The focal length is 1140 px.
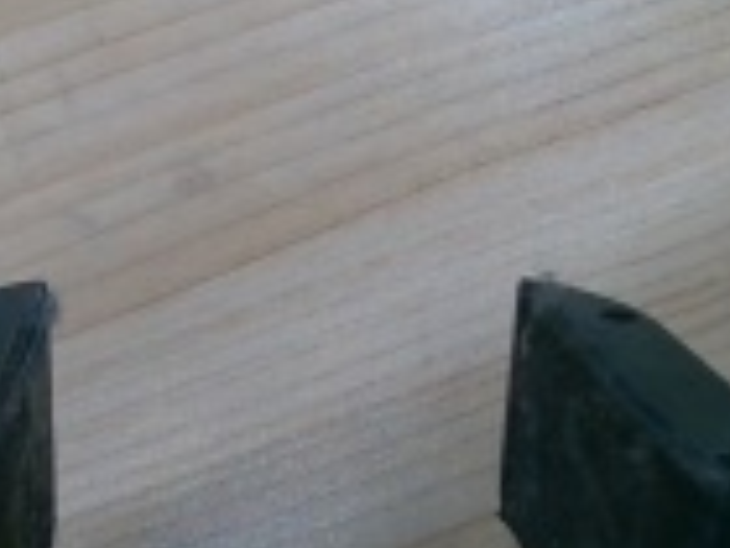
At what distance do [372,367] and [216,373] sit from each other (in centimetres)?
1.9

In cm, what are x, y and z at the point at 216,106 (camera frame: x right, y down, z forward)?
(-2.1, -2.3, 15.9)

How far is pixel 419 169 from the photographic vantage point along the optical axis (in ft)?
0.505

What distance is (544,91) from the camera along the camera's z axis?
16.2 cm

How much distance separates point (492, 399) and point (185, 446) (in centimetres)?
3.6

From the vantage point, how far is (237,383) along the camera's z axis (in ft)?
0.442

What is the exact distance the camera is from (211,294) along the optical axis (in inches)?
5.58

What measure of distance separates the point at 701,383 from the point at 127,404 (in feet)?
0.231

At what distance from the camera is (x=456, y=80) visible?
0.534 feet

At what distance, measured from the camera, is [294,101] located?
16.0cm

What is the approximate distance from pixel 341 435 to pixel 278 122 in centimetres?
4.9

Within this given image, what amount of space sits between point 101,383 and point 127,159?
0.035 meters

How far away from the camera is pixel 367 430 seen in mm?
132

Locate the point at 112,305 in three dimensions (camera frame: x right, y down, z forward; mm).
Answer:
(-32, 4, 140)

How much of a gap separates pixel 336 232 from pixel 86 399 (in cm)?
3.9

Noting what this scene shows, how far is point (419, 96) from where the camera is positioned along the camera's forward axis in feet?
0.529

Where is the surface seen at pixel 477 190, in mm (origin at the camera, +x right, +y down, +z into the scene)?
(14, -11, 152)

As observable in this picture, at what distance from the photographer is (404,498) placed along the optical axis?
0.418 feet
